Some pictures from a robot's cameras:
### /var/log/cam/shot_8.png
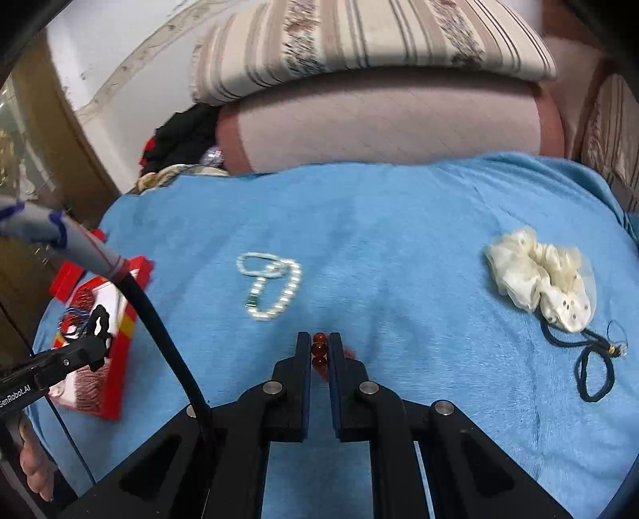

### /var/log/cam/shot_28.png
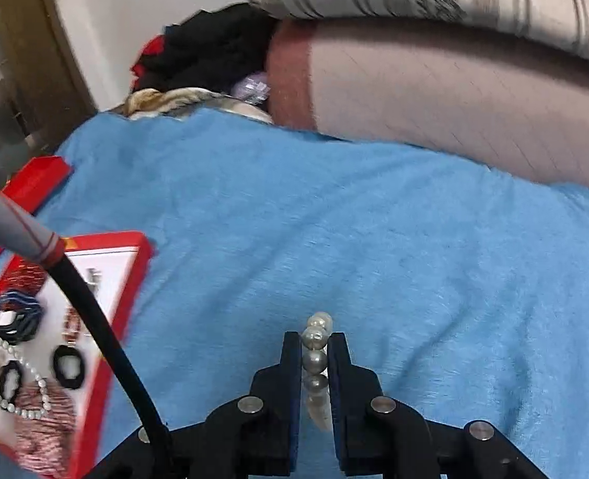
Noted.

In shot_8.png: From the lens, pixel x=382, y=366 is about 0.18 metres away.
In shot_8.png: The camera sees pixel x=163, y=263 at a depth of 0.35 metres.
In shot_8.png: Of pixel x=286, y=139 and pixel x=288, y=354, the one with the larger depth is pixel x=286, y=139.
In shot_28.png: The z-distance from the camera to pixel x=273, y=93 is 0.49 metres.
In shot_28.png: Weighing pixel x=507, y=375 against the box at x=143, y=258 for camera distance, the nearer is pixel x=507, y=375.
